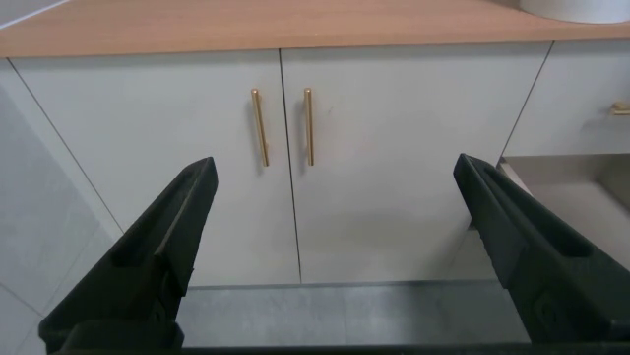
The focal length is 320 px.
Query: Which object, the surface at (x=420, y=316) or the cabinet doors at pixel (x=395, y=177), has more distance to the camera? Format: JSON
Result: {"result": "surface at (x=420, y=316)"}
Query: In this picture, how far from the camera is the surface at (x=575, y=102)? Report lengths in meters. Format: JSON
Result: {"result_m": 0.526}
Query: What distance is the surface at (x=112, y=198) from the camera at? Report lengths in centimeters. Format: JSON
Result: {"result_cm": 66.2}
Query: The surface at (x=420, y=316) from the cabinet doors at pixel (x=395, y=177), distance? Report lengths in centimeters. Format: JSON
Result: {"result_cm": 51.4}
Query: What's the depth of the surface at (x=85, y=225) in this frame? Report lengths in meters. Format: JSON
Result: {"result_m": 0.668}
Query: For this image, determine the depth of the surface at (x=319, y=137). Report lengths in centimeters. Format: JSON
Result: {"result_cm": 56.4}
